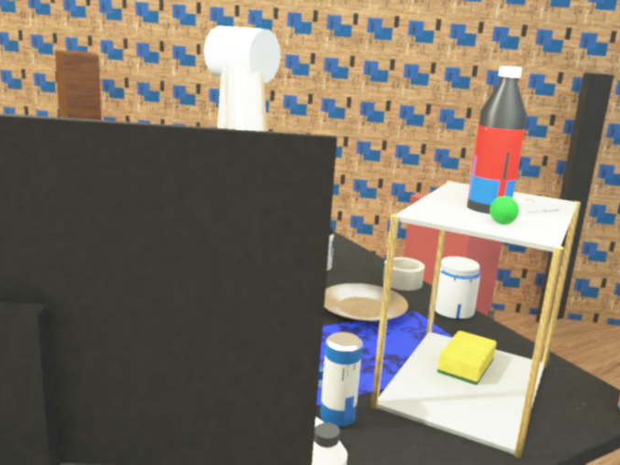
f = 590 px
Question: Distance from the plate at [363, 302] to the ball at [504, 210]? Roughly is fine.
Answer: 0.55 m

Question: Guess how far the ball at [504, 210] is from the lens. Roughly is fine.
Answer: 0.81 m

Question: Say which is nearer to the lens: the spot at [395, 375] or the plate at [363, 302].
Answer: the spot at [395, 375]

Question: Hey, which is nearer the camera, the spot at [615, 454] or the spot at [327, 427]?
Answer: the spot at [327, 427]

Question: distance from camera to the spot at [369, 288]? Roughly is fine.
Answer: 1.36 m

